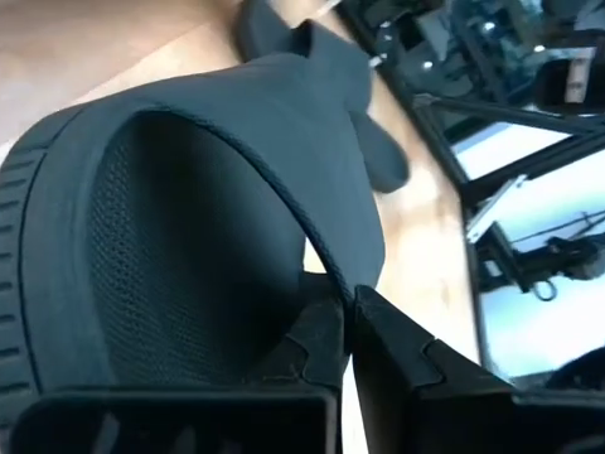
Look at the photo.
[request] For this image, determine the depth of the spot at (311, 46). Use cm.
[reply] approximately 34.4 cm
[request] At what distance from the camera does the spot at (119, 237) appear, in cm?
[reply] approximately 10.0 cm
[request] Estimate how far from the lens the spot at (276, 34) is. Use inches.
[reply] approximately 14.0 in
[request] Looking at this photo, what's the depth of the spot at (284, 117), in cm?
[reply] approximately 11.0 cm
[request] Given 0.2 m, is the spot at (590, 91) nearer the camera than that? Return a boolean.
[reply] false
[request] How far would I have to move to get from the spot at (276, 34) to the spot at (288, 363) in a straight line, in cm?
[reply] approximately 34.7 cm
